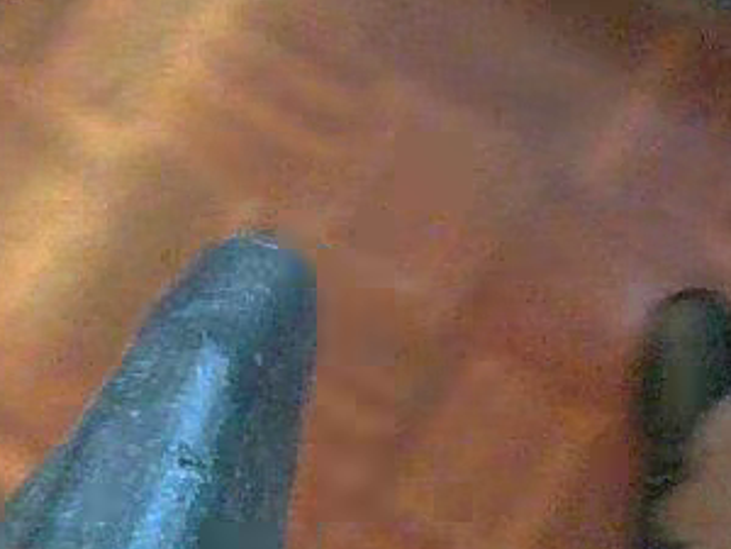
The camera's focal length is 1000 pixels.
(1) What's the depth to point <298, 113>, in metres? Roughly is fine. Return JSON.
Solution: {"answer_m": 0.70}
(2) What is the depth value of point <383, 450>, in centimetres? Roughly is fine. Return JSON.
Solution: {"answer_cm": 70}
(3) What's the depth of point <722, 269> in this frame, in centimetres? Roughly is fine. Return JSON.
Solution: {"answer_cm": 65}
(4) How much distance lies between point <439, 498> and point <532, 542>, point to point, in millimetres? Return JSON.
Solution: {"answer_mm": 72}
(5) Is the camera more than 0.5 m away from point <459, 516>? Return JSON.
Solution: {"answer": true}
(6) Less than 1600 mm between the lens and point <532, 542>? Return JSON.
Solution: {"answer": true}
